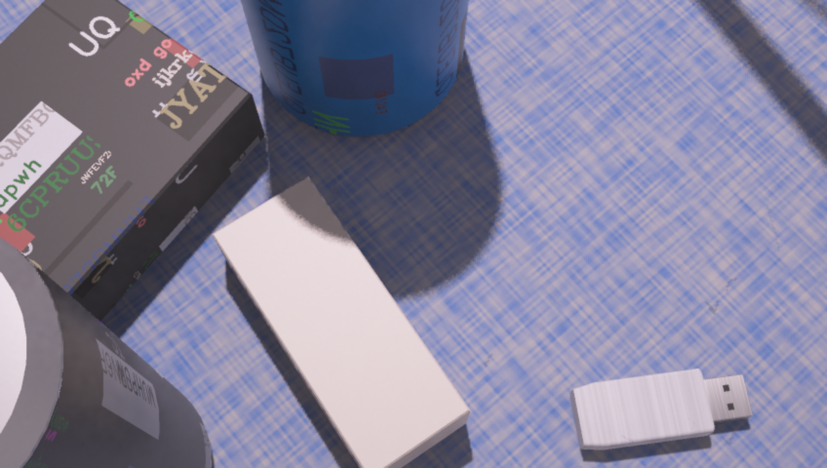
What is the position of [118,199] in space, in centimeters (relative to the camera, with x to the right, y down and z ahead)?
(-8.1, -1.0, 27.4)

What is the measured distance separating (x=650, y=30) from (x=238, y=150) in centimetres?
14.0

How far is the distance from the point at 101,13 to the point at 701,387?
205 millimetres

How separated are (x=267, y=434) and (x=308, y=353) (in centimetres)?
3.1

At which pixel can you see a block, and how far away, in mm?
[341,329], 269 mm

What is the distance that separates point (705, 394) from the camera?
0.28 metres

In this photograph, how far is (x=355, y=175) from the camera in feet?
1.01

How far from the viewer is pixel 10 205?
273 mm

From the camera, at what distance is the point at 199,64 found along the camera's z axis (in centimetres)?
28.8

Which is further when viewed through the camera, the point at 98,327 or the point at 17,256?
the point at 98,327

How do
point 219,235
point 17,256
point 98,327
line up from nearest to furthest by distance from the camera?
point 17,256
point 98,327
point 219,235

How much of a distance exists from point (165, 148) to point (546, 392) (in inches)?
5.06

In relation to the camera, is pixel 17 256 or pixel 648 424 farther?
pixel 648 424

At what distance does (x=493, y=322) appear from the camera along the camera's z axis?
0.29 m

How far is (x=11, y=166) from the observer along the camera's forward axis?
0.28 meters

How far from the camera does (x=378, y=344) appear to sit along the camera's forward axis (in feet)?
0.88

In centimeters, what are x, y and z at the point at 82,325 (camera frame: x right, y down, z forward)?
(-5.8, 1.6, 17.4)

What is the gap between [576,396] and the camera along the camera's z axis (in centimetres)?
27.7
